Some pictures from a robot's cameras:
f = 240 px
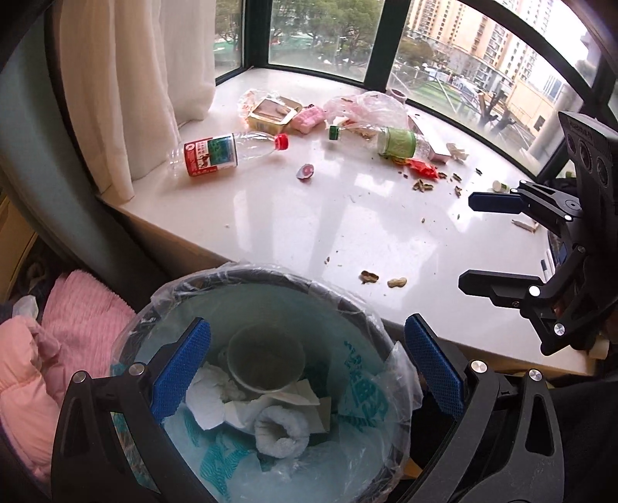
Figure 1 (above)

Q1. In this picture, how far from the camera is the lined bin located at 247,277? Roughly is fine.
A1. about 19 centimetres

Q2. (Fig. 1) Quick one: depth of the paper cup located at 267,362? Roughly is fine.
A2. about 29 centimetres

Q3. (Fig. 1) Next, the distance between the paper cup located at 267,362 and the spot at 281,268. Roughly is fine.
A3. about 16 centimetres

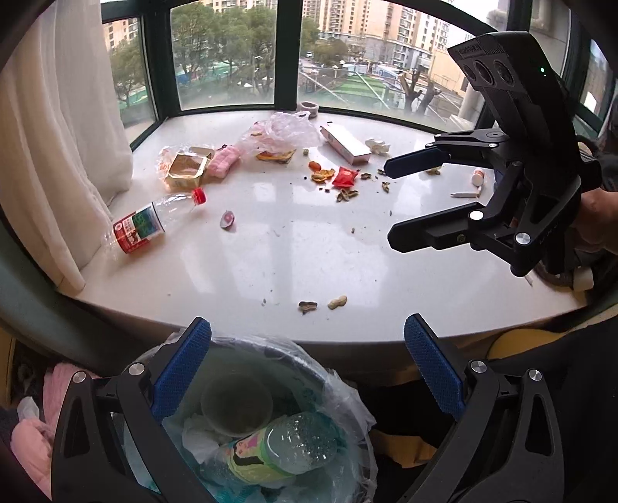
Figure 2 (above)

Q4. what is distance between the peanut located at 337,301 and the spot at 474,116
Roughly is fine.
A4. about 100 centimetres

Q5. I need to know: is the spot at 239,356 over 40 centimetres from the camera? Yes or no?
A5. no

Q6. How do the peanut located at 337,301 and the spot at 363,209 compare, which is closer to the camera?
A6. the peanut located at 337,301

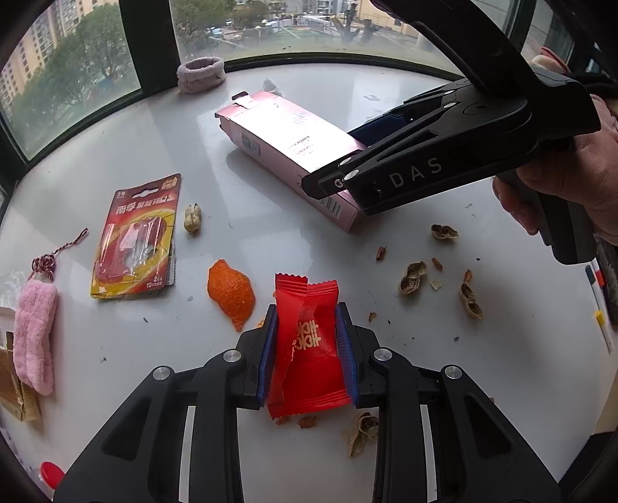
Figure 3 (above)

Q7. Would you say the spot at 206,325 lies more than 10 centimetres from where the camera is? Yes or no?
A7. yes

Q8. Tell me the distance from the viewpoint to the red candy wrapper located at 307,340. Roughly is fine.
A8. about 11 centimetres

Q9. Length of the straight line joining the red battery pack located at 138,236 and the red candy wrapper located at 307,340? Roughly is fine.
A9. about 16 centimetres

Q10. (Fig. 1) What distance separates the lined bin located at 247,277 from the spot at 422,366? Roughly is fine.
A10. about 15 centimetres

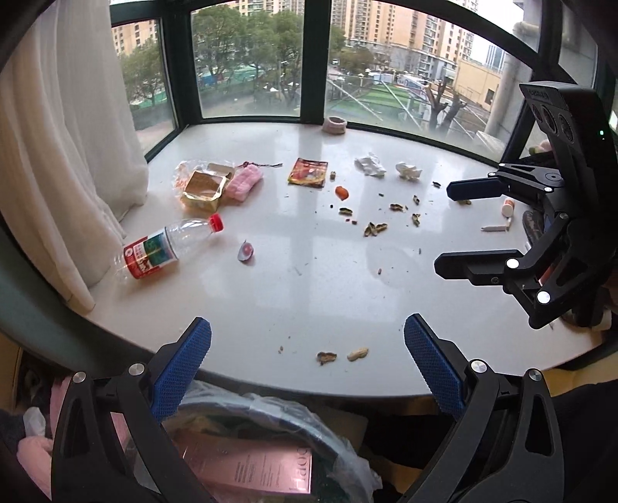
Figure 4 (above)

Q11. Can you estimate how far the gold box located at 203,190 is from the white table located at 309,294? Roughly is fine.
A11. about 30 centimetres

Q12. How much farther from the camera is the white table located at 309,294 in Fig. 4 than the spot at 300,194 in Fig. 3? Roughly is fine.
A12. 17 centimetres

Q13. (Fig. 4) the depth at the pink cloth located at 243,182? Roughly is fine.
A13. about 47 centimetres

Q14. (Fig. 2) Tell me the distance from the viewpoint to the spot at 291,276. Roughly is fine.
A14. about 36 centimetres

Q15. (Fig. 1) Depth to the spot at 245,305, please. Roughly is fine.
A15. about 23 centimetres

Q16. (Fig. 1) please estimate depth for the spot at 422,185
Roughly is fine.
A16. about 43 centimetres

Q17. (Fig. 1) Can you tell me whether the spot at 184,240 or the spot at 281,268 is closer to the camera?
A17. the spot at 281,268

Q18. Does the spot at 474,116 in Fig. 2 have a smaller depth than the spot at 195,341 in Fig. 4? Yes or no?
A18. no

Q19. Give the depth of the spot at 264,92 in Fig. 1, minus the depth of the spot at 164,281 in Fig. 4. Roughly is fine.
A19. 13 centimetres

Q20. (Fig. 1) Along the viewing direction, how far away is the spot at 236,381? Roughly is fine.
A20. about 27 centimetres

